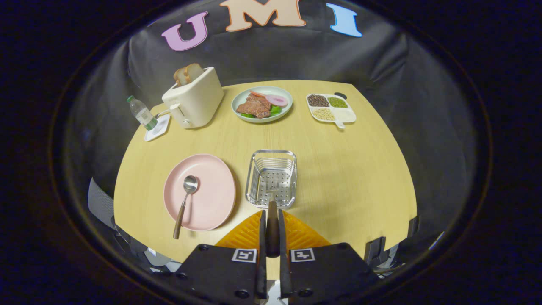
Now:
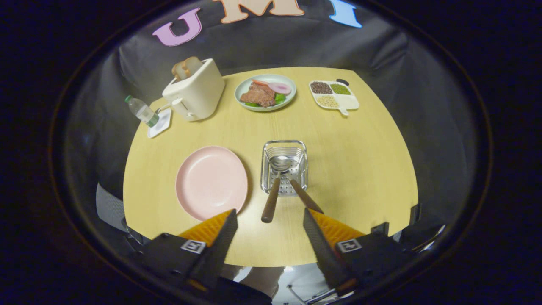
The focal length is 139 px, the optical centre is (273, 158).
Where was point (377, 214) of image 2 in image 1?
[373, 228]
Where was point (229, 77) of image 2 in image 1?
[228, 88]
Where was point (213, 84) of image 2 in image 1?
[211, 93]
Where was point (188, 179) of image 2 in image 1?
[177, 185]
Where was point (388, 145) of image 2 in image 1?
[385, 158]
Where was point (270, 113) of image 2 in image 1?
[264, 125]
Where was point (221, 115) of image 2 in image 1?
[217, 124]
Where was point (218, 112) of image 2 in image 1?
[214, 121]
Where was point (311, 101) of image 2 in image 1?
[307, 113]
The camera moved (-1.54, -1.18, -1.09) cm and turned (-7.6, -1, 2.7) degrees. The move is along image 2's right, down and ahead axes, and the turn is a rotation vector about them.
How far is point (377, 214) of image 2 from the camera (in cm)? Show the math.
In image 1: (373, 228)
Lens distortion: too large to triangulate
Depth by eye ~ 25.2 cm
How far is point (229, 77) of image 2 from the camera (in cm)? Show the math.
In image 1: (228, 88)
Lens distortion: too large to triangulate
Depth by eye ~ 50.6 cm
